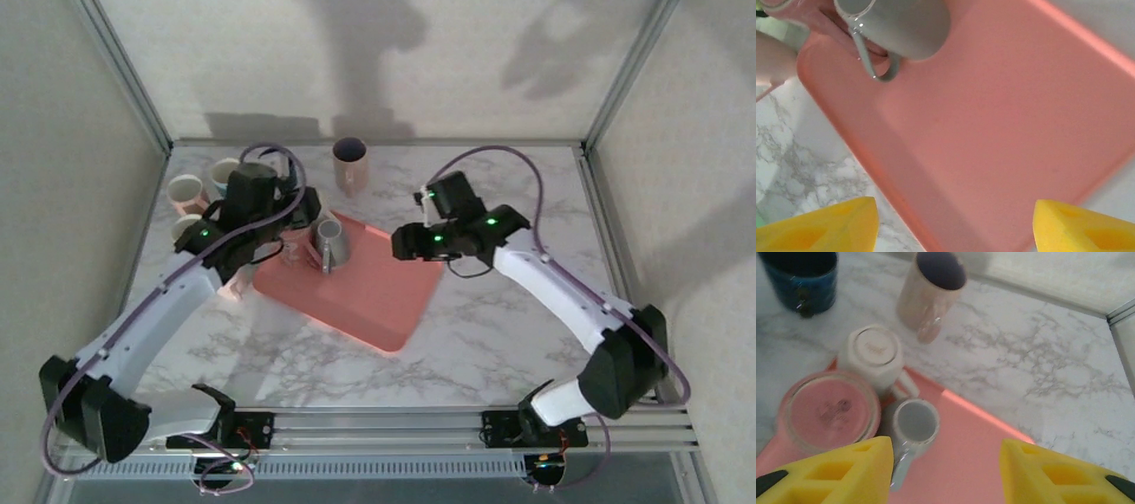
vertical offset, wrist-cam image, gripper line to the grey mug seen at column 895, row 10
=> Up 1.9 inches.
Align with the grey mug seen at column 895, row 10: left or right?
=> Left.
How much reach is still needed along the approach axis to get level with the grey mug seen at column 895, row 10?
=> Roughly 7.0 inches.
